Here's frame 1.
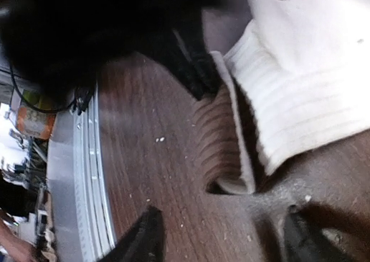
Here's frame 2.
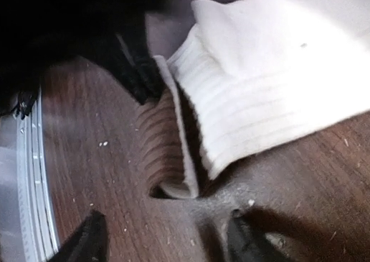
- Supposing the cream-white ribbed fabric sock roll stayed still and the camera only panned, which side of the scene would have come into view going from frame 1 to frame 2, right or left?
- right
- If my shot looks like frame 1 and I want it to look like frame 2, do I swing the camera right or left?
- right
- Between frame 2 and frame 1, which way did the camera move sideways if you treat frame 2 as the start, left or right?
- left
